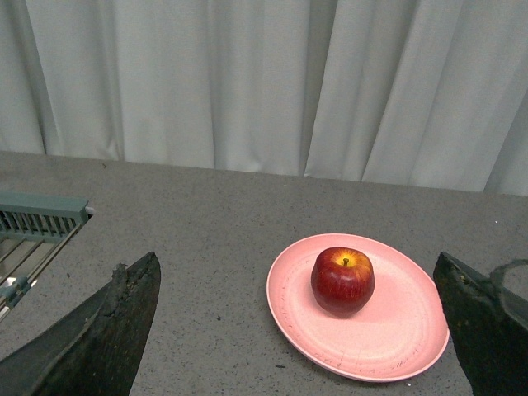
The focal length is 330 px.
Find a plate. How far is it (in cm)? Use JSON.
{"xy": [404, 331], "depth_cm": 40.1}
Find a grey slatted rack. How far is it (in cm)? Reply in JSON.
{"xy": [33, 223], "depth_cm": 62.6}
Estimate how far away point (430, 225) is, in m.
0.60
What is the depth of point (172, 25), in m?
0.59
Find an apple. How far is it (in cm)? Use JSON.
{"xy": [342, 280], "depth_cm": 37.6}
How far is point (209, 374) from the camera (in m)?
0.35
